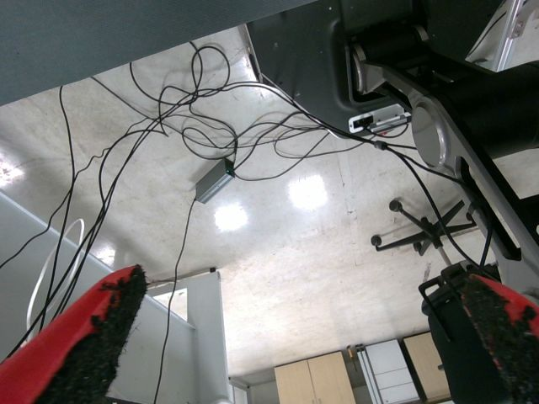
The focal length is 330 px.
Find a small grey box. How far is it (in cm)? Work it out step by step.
Position in the image: (214, 181)
Edges: (194, 199), (232, 163)
Apparent span = sqrt((232 - 194)^2 + (199 - 163)^2) = 52 px
True span: about 22.9 cm
Distance from the camera = focal length * true span / apparent span = 330 * 22.9 / 52 = 145.3 cm
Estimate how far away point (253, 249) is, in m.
1.993
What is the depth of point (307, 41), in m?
0.781
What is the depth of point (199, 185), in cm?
145.0
